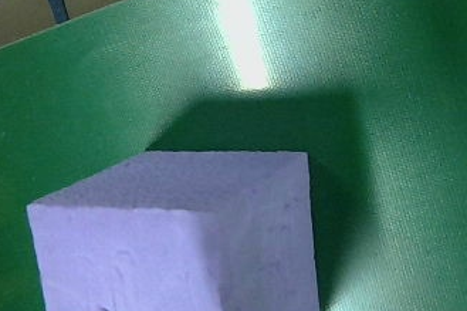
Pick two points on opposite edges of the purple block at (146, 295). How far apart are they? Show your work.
Physical size ≈ 8.4 cm
Opposite edges: (44, 304), (316, 282)
Apparent size = √((316 - 44)² + (304 - 282)²) = 273 px
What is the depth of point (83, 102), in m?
0.242
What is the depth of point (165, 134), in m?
0.231
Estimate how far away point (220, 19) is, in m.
0.215
